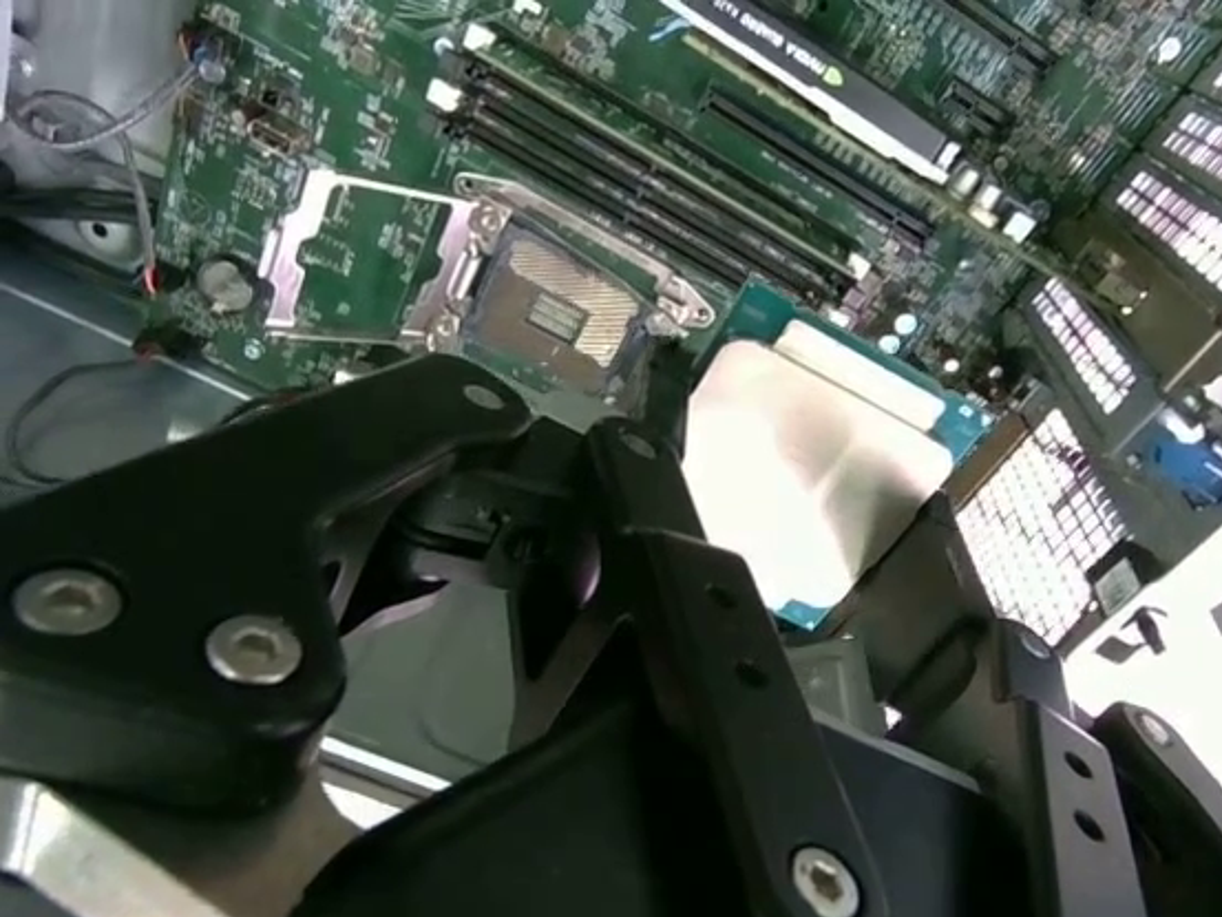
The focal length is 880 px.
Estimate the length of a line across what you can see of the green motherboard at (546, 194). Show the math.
Physical span ≈ 32.3 cm
Edge pixels: (164, 194), (1094, 194)
Span in pixels = 1094 - 164 = 930 px
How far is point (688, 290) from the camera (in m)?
0.316
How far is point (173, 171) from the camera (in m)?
0.301
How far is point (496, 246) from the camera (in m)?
0.309
